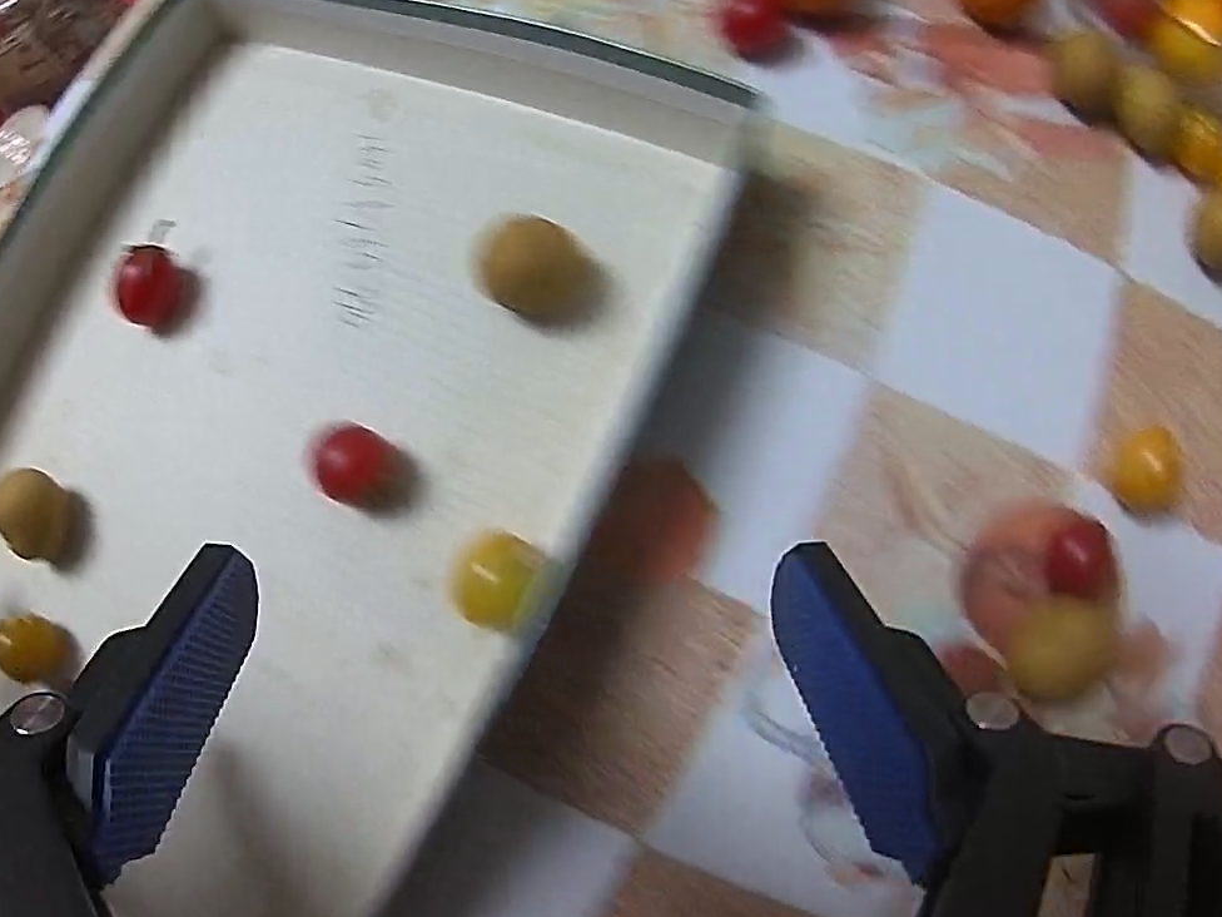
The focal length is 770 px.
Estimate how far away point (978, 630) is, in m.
0.154
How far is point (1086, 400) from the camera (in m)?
0.164
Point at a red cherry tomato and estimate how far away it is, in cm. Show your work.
Location: (353, 460)
Edges: (314, 449), (391, 480)
Span in pixels = √((391 - 314)² + (480 - 449)²) = 83 px
Real span ≈ 2.0 cm
Distance = focal length × real span / span in pixels = 770 × 2.0 / 83 = 18.6 cm
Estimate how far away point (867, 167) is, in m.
0.198
